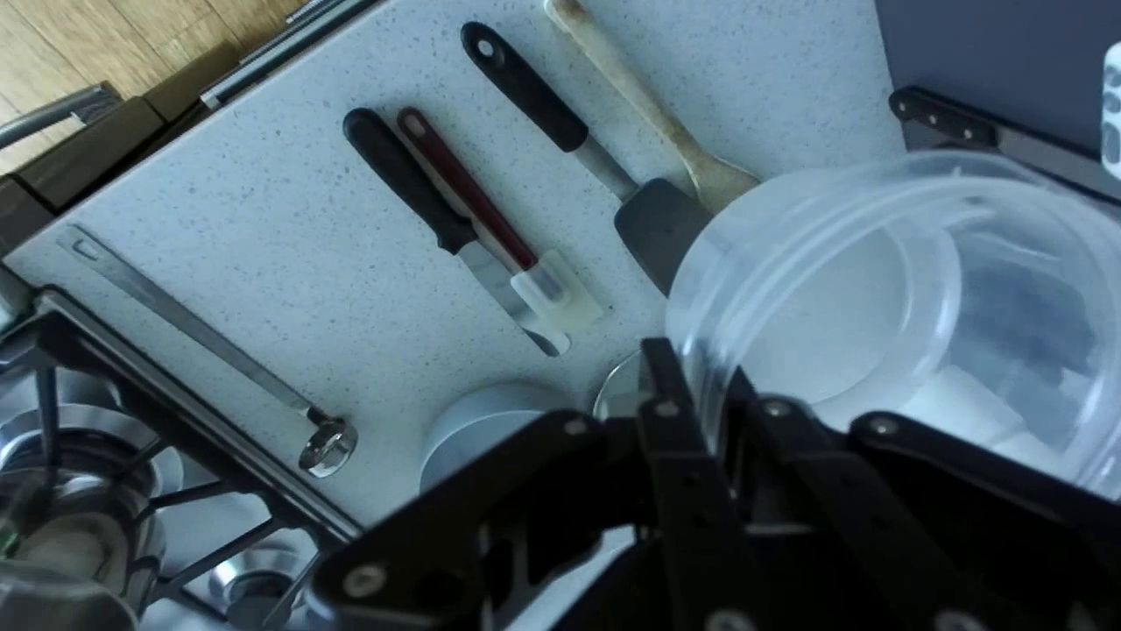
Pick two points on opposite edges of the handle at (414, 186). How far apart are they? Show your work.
Physical size ~ 13.3 cm
Edges: (350, 112), (464, 245)
Apparent size = sqrt((464 - 350)**2 + (245 - 112)**2) = 175 px
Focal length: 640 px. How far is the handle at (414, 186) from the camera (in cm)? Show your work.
Distance = focal length * physical size / apparent size = 640 * 13.3 / 175 = 48.6 cm
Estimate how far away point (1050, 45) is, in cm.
37.7
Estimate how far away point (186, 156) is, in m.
0.462
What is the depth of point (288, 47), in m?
0.506
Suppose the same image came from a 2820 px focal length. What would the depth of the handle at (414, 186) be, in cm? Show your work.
Distance = focal length * physical size / apparent size = 2820 * 13.3 / 175 = 214.3 cm
